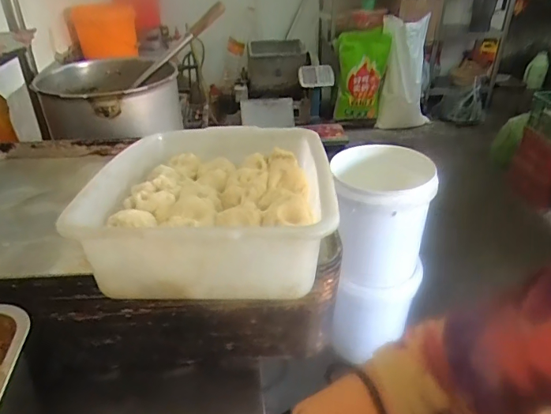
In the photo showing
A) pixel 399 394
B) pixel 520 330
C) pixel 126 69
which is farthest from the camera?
pixel 126 69

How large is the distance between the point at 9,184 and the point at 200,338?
468 mm

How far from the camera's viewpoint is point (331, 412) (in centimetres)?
32.9

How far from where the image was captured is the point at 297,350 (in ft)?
1.985

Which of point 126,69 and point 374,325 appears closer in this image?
point 126,69

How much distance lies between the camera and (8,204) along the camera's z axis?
2.424 feet

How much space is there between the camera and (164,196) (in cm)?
54.2

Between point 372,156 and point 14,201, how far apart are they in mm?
1047

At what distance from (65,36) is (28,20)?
0.185 metres

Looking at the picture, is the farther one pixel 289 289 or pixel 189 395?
pixel 189 395

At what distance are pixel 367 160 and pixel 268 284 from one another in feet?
3.597

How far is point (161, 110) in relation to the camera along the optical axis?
103.6cm

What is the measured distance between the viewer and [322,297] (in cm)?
56.2

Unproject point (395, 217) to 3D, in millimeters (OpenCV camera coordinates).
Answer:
(338, 30, 1246)

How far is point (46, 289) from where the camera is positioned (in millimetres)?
509

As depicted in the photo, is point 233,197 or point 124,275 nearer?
point 124,275

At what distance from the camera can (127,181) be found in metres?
0.581

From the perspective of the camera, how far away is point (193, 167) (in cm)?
66.8

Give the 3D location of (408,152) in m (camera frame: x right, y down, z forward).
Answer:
(0.437, -0.180, 1.457)

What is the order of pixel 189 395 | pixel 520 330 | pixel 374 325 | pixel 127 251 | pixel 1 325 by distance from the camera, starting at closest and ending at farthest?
pixel 520 330 → pixel 127 251 → pixel 1 325 → pixel 189 395 → pixel 374 325

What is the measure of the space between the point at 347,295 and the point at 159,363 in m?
0.982

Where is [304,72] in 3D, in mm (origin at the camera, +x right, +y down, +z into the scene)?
(184, -861, 2838)

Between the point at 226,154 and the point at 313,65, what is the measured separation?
2.275 meters
